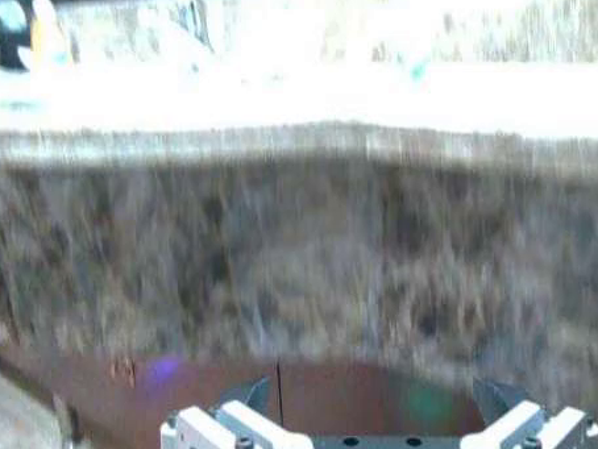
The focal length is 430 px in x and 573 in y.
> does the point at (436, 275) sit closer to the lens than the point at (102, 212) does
yes
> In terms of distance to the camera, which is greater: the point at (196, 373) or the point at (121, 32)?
the point at (121, 32)
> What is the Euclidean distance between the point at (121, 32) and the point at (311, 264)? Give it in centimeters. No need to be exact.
94 centimeters
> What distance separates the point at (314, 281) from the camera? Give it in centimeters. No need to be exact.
46 centimeters
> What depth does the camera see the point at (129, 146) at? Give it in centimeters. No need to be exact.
44 centimeters
